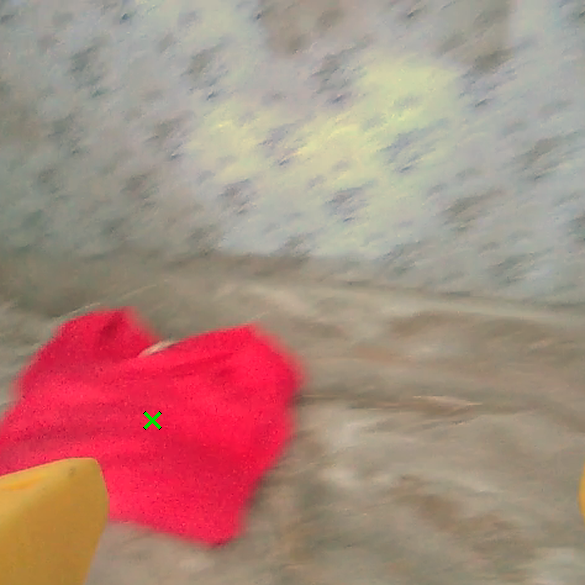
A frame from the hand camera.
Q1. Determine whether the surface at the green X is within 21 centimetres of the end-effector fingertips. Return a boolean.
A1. False

